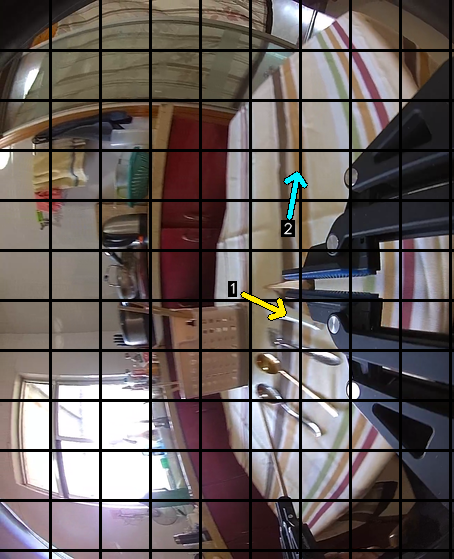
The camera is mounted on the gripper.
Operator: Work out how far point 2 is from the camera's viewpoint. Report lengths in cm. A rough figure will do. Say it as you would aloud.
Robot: Twenty-five centimetres
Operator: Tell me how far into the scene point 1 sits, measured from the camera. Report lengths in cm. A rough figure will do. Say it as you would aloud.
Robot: Twenty-eight centimetres
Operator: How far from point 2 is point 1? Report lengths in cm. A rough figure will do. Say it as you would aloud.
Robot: Nineteen centimetres
